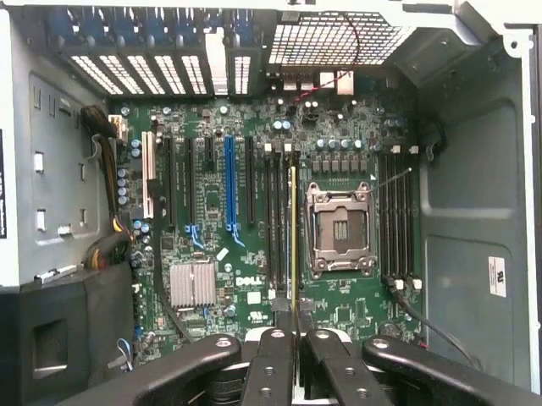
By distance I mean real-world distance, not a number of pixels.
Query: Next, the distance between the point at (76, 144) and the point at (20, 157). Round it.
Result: ~8 centimetres
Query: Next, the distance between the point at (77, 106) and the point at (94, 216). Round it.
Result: ~10 centimetres
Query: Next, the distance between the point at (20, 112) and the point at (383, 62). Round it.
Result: ~30 centimetres
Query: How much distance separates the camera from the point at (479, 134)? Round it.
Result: ~28 centimetres
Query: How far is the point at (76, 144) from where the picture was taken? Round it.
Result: ~27 centimetres
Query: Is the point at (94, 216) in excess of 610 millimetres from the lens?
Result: nope
